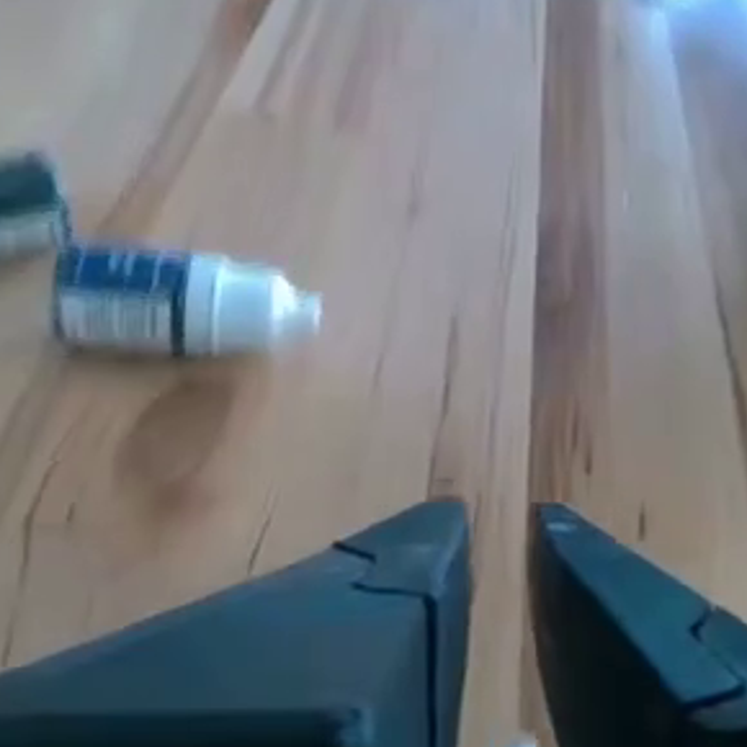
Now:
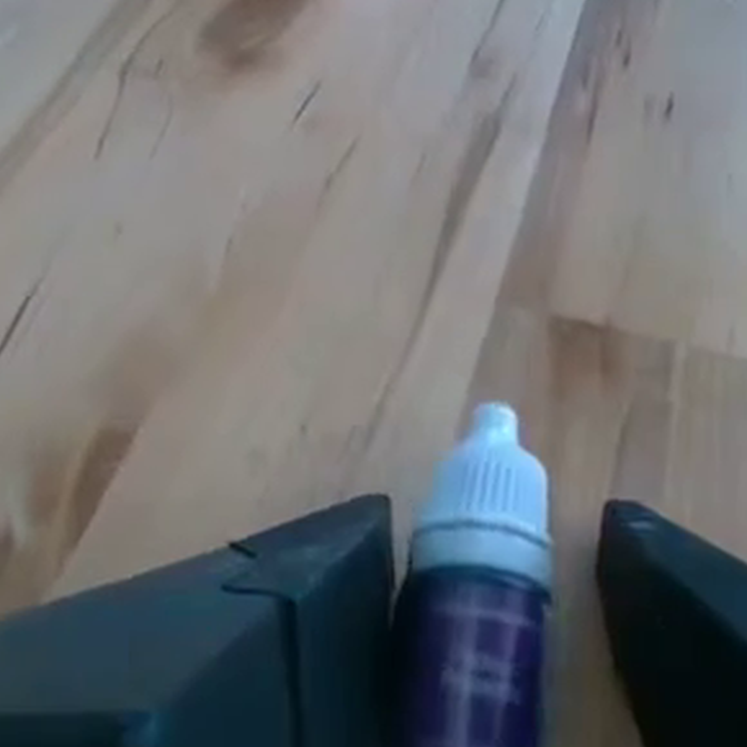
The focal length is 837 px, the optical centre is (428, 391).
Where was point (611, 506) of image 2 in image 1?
on the gripper
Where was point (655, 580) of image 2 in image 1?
on the gripper
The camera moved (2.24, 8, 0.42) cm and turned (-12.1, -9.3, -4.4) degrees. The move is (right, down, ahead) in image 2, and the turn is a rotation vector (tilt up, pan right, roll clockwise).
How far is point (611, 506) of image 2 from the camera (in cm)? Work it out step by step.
In image 1: it moves with the camera, so can't triangulate
Depth ≈ 9.2 cm
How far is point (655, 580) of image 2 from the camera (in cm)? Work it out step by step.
In image 1: it moves with the camera, so can't triangulate
Depth ≈ 7.8 cm
